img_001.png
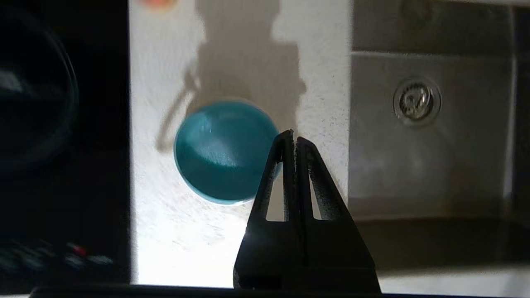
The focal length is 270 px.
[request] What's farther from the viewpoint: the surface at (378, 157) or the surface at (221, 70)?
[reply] The surface at (378, 157)
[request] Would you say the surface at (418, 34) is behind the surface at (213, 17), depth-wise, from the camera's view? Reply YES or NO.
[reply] YES
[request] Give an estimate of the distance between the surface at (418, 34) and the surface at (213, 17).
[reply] 45.9 centimetres
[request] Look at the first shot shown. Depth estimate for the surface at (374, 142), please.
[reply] 60.5 centimetres
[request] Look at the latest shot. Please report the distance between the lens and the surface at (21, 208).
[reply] 33.3 centimetres
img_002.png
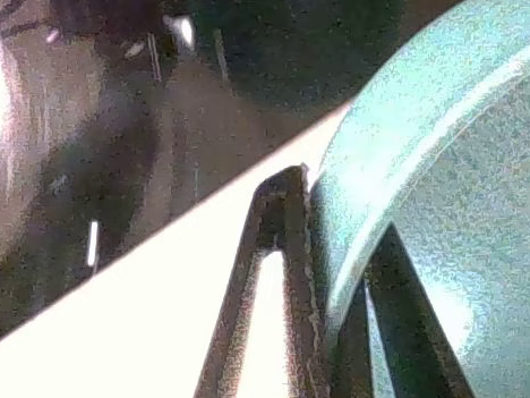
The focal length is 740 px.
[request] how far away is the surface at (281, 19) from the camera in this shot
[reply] 24.3 centimetres
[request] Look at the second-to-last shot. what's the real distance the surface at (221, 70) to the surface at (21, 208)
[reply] 30.5 centimetres
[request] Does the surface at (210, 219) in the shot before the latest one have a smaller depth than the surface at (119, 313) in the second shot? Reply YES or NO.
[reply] NO
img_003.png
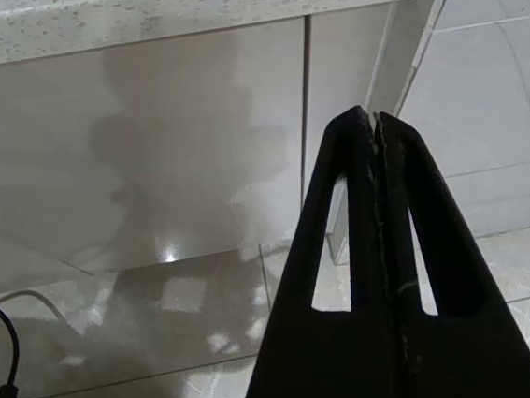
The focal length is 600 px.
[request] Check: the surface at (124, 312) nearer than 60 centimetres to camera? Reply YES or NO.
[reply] NO
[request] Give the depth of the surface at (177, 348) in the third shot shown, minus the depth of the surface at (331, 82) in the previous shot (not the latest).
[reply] 64.2 centimetres
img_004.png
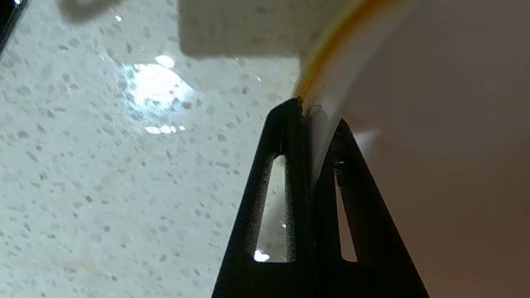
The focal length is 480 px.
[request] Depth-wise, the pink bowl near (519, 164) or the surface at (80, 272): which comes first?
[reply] The pink bowl near (519, 164)
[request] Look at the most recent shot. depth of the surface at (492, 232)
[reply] 19.3 centimetres
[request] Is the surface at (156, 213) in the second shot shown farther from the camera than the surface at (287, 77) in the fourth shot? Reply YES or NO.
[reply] YES
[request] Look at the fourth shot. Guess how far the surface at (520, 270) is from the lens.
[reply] 18.9 centimetres
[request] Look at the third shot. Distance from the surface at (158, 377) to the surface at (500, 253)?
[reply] 54.6 centimetres
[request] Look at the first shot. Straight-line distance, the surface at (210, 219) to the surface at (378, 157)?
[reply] 41.6 centimetres
